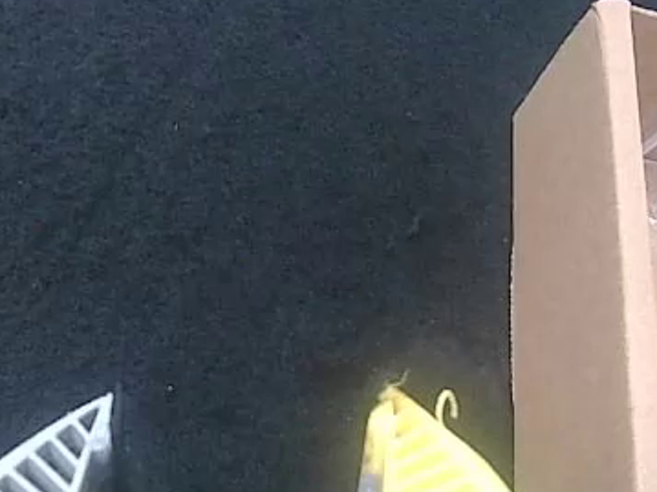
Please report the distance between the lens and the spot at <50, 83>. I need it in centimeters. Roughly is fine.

approximately 25 centimeters

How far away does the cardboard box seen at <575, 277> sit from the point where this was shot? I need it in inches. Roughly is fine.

approximately 8 inches

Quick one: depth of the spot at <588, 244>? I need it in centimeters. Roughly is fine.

approximately 21 centimeters

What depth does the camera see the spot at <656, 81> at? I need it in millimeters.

approximately 277 millimeters

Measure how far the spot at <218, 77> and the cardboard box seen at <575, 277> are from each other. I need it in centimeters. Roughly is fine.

approximately 13 centimeters

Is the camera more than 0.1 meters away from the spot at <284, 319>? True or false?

true

